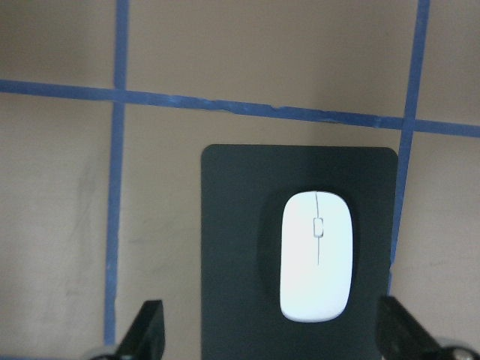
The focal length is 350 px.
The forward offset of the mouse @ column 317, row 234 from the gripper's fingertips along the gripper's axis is 5.2 inches.
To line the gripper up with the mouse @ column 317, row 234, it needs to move 2.0 inches right.
